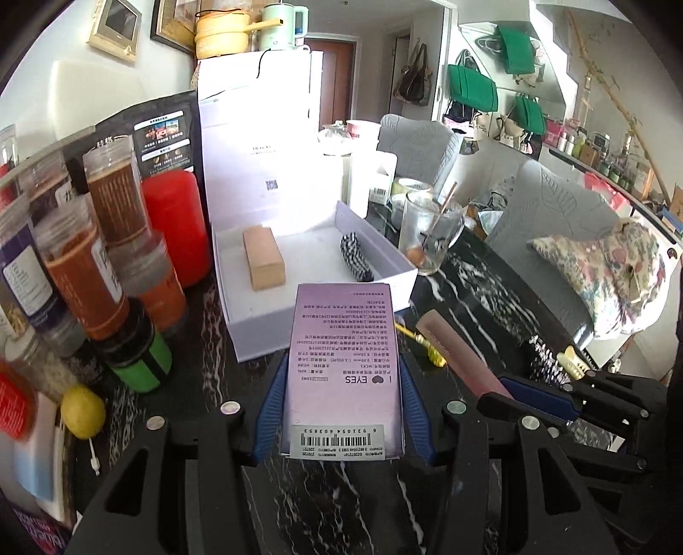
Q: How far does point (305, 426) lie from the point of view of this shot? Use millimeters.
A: 94 millimeters.
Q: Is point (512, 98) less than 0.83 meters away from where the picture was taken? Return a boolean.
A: False
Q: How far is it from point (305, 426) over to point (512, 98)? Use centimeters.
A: 281.5 centimeters.
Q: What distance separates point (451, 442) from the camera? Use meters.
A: 0.066 meters.
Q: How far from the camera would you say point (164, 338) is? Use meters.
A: 0.260 meters.
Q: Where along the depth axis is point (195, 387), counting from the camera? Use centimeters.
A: 22.7 centimeters.
